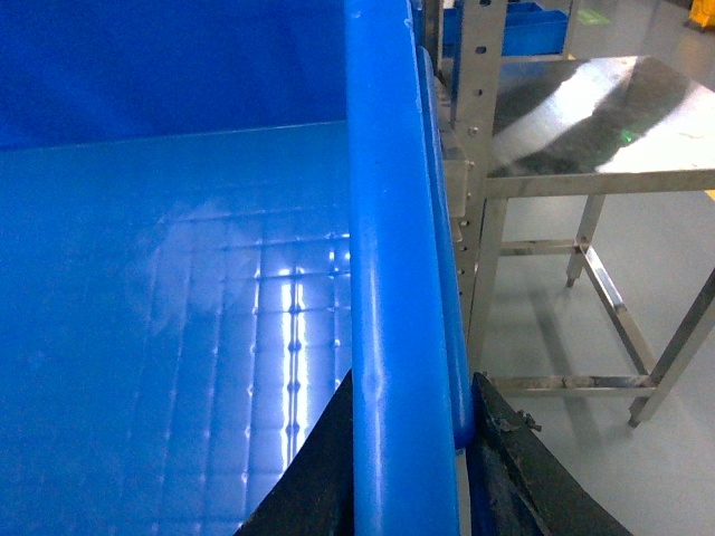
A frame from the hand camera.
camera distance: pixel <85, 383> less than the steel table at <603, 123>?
Yes.
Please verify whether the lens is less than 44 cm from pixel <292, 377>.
Yes.
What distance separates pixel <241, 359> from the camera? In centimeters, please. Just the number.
23.9
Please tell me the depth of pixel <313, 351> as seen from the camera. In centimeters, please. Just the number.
23.8
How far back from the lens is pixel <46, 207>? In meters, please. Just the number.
0.297
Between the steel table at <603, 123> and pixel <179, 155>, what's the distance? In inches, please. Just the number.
32.5
